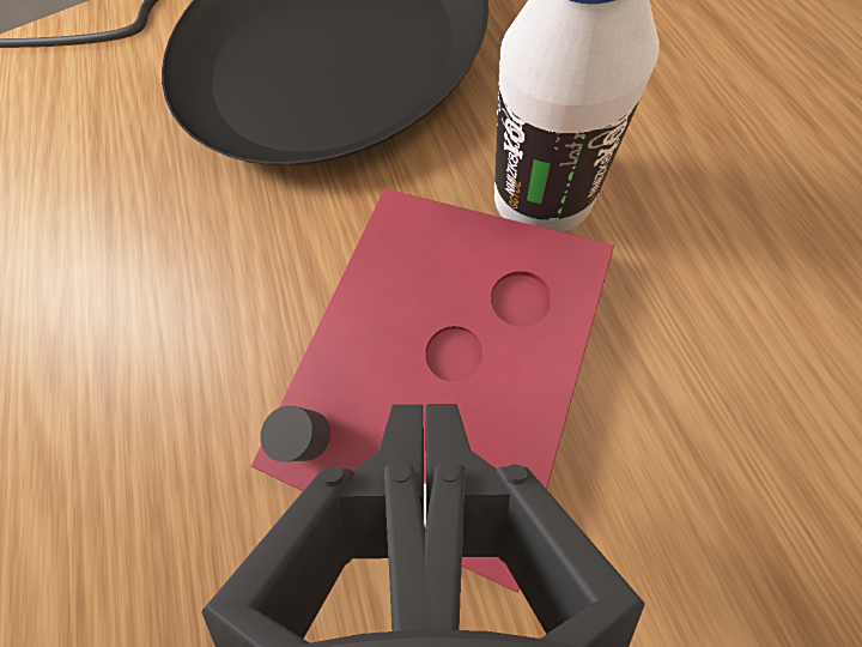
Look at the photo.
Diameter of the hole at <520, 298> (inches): 1.1 inches
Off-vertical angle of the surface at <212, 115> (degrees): 63°
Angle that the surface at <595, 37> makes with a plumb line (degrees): 32°
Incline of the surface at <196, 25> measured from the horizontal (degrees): 39°
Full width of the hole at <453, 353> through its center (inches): 1.1 inches
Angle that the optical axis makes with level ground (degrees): 70°
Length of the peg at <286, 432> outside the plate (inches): 0.8 inches
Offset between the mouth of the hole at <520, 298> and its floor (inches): 0.2 inches
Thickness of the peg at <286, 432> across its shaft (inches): 0.9 inches
